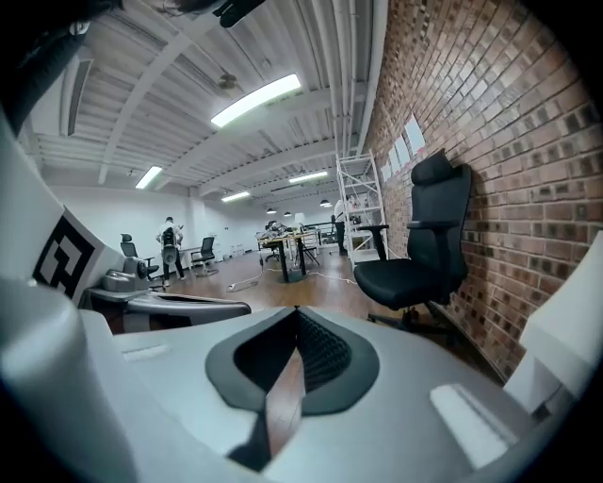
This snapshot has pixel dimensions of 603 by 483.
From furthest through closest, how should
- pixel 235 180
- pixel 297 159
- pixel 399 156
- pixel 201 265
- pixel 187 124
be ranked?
pixel 201 265 → pixel 235 180 → pixel 297 159 → pixel 187 124 → pixel 399 156

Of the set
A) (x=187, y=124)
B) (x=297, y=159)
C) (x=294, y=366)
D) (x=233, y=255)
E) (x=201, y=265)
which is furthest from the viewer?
(x=233, y=255)

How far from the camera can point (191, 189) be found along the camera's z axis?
3.774 metres

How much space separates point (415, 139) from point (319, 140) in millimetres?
2650

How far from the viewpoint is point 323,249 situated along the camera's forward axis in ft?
15.269

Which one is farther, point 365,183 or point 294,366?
point 365,183

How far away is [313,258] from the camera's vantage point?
10.140 feet

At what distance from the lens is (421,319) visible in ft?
2.631

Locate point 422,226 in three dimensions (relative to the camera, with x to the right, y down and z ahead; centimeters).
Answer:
(38.6, -2.8, 36.6)

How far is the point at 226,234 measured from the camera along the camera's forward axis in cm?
496.1

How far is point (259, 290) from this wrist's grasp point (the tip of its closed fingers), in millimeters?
2094

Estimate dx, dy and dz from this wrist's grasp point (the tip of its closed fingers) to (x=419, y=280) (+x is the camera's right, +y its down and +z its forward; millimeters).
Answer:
(529, 142, 391)

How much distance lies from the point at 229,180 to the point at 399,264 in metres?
4.287

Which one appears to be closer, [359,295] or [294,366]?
[294,366]

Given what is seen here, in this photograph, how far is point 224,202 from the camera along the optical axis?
494.7cm

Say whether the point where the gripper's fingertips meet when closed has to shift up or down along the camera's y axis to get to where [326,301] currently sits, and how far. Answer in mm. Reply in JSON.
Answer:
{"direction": "down", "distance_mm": 654}

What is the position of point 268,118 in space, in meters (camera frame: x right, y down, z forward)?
(-0.464, -1.765, 1.760)

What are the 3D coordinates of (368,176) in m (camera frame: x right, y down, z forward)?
(1.349, -1.153, 2.512)

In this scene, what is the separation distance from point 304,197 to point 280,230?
3.152m

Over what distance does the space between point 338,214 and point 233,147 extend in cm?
283.1

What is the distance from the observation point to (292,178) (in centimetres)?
394.1

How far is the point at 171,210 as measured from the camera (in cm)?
317.9

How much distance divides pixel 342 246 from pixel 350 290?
2068 mm

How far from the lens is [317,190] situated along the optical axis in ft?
15.664

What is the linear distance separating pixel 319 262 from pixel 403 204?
82.57 inches

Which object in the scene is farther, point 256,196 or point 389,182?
point 256,196

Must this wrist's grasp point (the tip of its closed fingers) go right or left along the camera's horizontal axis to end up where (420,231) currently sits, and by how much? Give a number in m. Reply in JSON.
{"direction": "right", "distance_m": 0.768}
